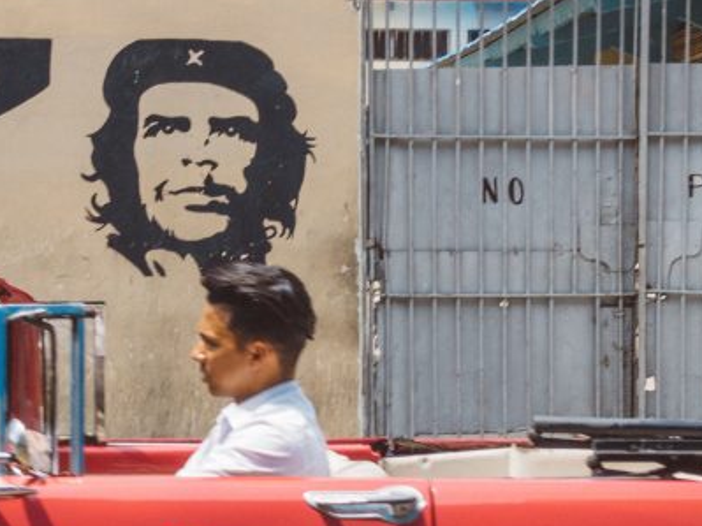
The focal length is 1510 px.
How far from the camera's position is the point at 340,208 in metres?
7.86

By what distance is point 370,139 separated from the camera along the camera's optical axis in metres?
7.92

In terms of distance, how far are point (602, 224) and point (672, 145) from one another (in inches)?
22.1

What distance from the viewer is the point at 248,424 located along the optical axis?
320 cm

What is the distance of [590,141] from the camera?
807 centimetres

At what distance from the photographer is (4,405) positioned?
2.83 m

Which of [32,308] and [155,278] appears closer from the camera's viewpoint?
[32,308]

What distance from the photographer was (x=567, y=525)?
2740 mm

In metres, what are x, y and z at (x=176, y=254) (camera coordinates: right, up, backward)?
(-0.91, 0.05, -7.80)

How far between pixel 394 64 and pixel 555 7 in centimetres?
90

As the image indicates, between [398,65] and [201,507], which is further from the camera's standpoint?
[398,65]

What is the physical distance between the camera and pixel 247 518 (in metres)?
2.72

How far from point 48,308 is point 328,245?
4.98 metres

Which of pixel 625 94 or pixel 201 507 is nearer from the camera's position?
pixel 201 507

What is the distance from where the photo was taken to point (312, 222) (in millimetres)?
7847

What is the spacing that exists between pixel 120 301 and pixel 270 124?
1.21 metres

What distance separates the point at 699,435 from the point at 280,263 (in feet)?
13.6

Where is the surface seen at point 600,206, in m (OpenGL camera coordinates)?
(1.32, 0.30, -8.08)

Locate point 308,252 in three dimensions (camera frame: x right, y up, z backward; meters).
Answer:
(-0.22, 0.05, -7.87)

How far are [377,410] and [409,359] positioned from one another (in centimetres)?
32

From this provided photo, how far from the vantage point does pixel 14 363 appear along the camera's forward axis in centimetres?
314
